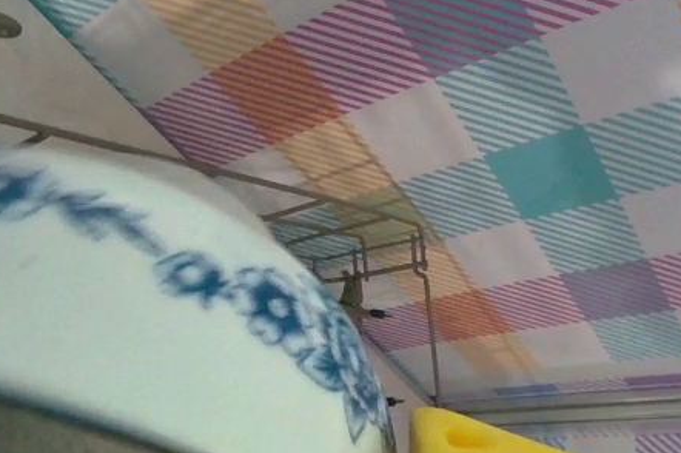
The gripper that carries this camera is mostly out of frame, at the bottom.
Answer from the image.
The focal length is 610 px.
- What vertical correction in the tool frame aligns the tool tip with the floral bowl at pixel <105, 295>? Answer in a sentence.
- It's 3.7 cm up.
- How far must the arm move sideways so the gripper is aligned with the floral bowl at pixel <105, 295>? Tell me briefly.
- Something like 2.8 cm to the left.
